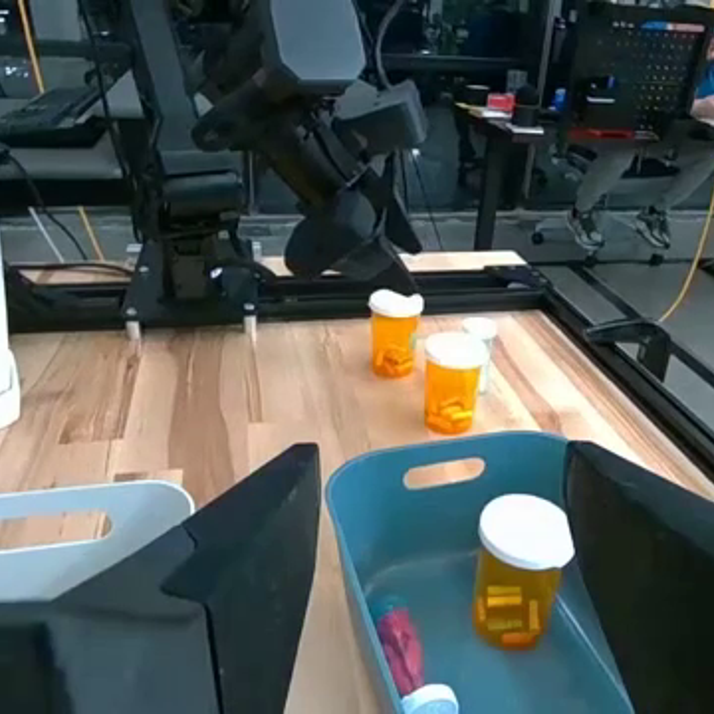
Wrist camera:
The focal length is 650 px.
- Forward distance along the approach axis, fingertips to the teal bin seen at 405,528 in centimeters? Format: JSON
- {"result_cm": 20.3}
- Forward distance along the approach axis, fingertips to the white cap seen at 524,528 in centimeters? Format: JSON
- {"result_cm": 16.2}
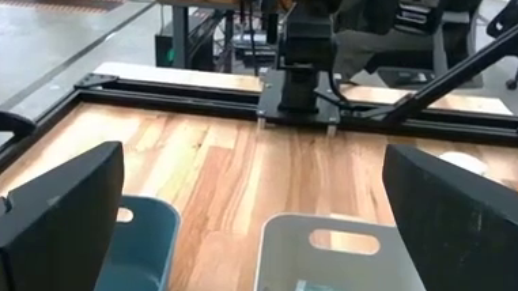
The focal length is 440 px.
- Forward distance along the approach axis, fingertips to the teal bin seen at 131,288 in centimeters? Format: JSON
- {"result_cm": 21.5}
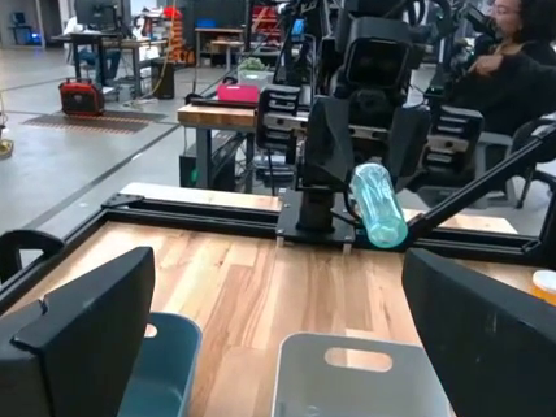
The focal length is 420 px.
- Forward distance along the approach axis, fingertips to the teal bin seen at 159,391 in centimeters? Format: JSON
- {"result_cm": 21.8}
